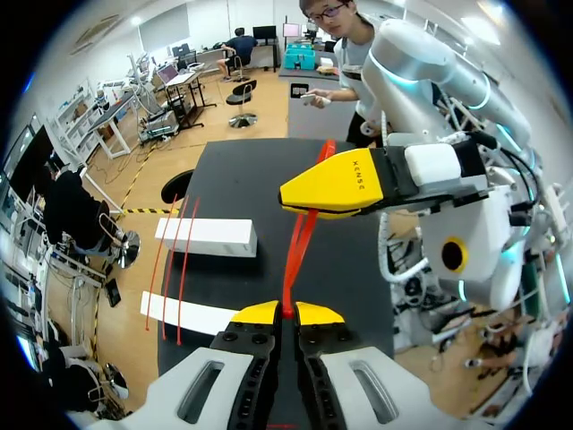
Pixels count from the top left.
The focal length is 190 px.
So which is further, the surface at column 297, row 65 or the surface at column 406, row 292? the surface at column 297, row 65
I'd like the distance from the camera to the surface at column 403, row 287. roughly 108 cm
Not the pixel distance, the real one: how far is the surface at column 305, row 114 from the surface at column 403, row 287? roughly 167 cm
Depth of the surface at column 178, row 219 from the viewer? roughly 45 cm
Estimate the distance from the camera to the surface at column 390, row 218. roughly 148 cm
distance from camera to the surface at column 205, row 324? roughly 33 cm
